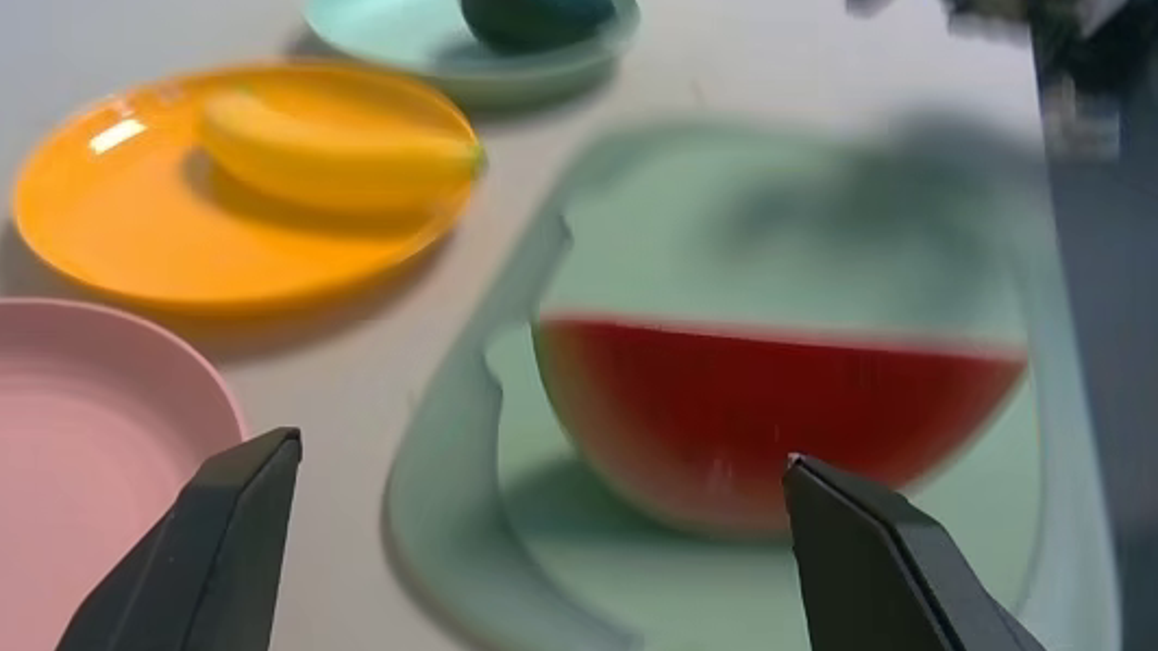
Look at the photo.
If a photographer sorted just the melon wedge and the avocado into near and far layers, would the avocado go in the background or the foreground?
the background
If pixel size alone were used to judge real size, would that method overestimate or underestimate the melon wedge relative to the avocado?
overestimate
